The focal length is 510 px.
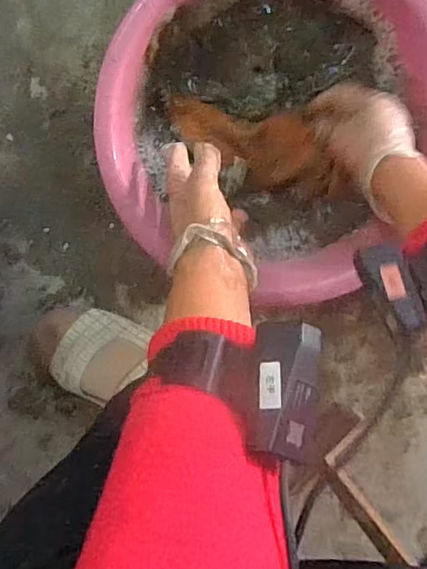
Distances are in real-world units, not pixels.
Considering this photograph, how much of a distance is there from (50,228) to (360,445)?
0.450 metres

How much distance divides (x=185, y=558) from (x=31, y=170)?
0.436 metres

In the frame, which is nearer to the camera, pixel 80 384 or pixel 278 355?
pixel 278 355

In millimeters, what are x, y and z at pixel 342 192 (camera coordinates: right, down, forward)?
(133, -100, 537)

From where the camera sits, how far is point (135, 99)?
1.580 feet

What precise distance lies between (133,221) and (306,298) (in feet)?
0.602

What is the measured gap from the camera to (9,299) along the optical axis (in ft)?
1.966

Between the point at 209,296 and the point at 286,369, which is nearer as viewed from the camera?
the point at 286,369

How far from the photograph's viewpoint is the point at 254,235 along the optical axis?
1.814 feet

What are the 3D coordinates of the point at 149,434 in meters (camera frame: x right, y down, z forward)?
(-0.034, 0.073, 0.277)

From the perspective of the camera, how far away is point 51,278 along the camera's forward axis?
0.596 metres

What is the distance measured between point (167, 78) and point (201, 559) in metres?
0.425

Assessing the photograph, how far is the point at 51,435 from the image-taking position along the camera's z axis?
2.194 feet

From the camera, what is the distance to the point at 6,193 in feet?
1.819

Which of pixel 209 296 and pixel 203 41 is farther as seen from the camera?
pixel 203 41

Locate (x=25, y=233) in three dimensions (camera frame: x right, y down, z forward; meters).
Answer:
(-0.221, -0.061, 0.574)

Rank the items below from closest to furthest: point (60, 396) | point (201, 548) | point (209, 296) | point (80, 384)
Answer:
point (201, 548), point (209, 296), point (80, 384), point (60, 396)

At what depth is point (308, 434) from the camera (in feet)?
2.170

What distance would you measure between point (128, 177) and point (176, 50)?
150 mm

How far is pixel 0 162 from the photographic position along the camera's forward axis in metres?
0.539

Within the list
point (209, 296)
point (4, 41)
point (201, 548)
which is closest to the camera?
point (201, 548)

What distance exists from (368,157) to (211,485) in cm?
30.6

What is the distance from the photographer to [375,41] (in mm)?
490
